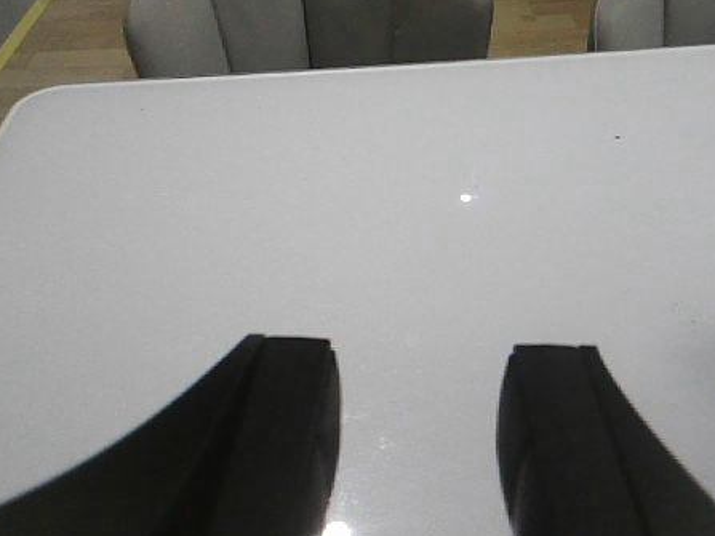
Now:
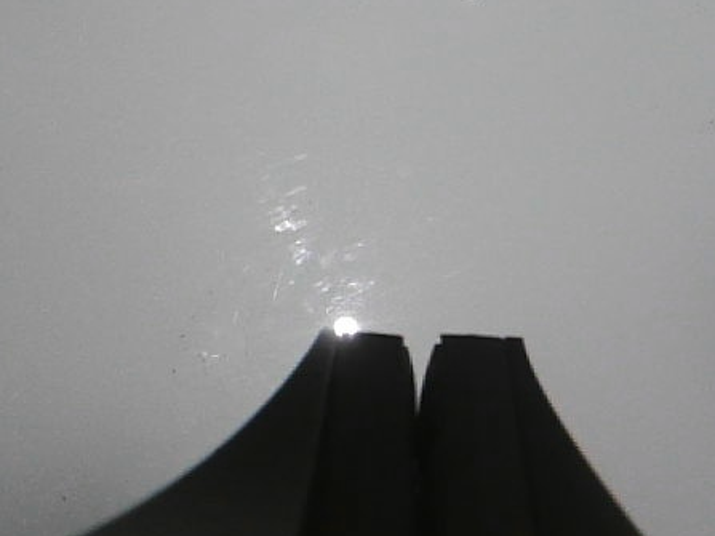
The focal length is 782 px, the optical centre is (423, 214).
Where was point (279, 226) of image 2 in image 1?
hidden
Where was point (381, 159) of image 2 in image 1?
[391, 330]
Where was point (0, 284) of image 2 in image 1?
[53, 437]
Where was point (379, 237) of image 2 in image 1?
[390, 398]
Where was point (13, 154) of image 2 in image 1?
[71, 324]
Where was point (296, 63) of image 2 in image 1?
[319, 249]
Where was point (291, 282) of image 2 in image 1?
hidden
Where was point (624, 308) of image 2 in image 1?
hidden
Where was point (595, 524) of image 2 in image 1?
on the gripper
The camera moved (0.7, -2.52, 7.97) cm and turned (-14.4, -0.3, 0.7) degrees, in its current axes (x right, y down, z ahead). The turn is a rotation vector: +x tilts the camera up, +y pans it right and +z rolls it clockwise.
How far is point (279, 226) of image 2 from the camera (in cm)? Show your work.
Same point in image 1: hidden, so can't triangulate
Estimated depth ≈ 47.1 cm
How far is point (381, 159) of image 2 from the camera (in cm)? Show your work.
Same point in image 1: (391, 330)
Lens distortion: small
Corrected for the turn = (391, 330) rotated by (14.4, 0.3, -0.7) degrees = (395, 133)
Disparity in y = 133 − 159 = -26 px
Pixels from centre = 133 − 214 = -81 px
Depth = (focal length × move down − pixels from centre × move ahead) ÷ disparity = (782 × (-2.52) − (-81) × 7.97) ÷ (-26) = (-1970.64 − (-645.57)) ÷ (-26) = -1325.07 ÷ (-26) = 51.0 cm
